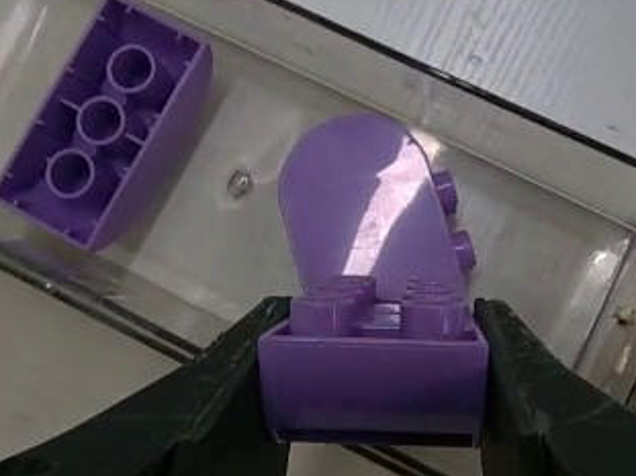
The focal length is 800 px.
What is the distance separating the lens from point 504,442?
0.301 ft

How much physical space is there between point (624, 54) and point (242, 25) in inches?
4.42

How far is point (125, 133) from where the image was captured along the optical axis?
21.9 centimetres

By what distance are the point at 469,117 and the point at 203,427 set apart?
14.3cm

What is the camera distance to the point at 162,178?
236 mm

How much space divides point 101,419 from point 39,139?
145 millimetres

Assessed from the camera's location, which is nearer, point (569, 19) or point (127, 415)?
point (127, 415)

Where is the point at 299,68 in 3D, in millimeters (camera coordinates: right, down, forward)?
(-5, -50, 237)

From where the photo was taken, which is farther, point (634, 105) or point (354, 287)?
point (634, 105)

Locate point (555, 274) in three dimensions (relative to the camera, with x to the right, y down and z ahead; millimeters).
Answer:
(67, 10, 219)

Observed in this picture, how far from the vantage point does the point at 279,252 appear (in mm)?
232

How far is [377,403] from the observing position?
11.6 cm

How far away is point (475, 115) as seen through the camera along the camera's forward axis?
0.201 metres

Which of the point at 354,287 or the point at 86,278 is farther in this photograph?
the point at 86,278

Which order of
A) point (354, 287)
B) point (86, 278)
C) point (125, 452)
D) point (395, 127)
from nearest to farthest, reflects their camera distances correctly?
point (125, 452)
point (354, 287)
point (395, 127)
point (86, 278)

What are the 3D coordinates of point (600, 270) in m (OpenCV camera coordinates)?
(0.079, 0.009, 0.218)

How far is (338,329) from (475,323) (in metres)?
0.023

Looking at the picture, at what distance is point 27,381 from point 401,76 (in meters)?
0.137

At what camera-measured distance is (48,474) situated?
0.075 m

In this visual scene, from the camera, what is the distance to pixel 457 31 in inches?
9.09

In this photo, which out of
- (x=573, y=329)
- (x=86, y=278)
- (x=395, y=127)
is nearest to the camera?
(x=395, y=127)

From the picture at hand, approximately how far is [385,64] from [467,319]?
4.22 inches

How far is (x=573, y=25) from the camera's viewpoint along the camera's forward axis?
22.6cm
